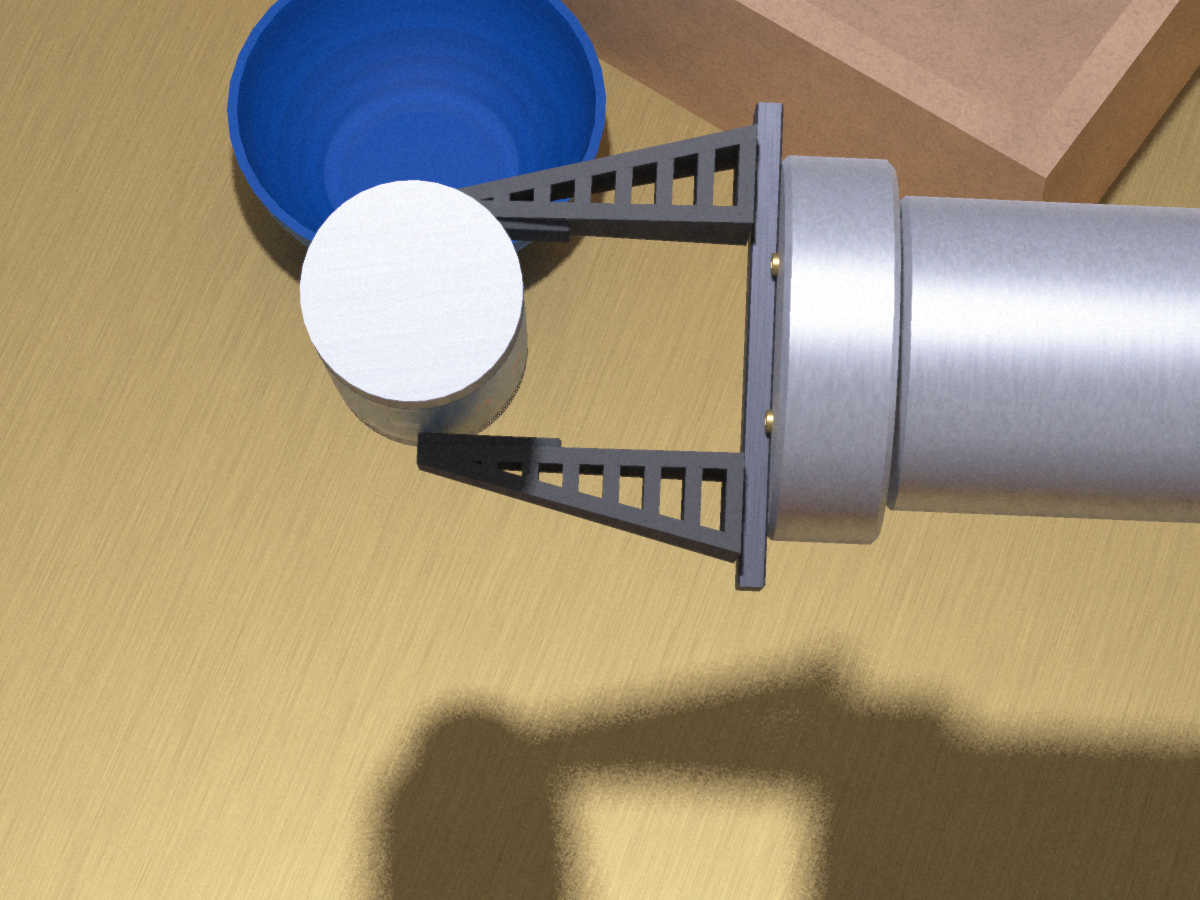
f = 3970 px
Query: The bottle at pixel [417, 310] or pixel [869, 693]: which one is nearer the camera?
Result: bottle at pixel [417, 310]
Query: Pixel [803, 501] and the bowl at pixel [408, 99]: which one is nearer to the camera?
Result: pixel [803, 501]
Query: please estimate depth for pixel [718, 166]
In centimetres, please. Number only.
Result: 87.7
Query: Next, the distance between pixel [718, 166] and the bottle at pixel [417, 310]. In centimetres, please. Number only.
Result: 10.9
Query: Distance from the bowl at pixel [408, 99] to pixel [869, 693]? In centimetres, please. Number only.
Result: 24.6
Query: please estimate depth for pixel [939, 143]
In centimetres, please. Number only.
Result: 117.6
